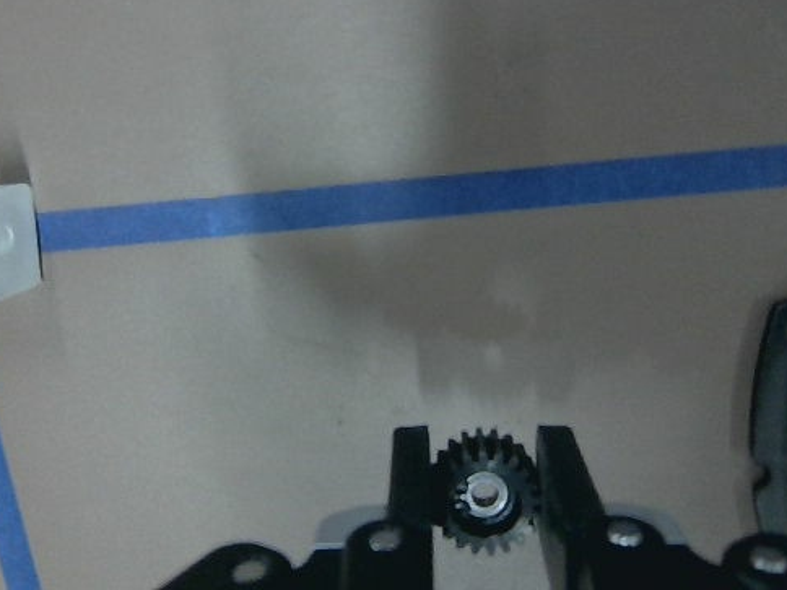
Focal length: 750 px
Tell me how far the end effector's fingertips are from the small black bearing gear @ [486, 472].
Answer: approximately 4 mm
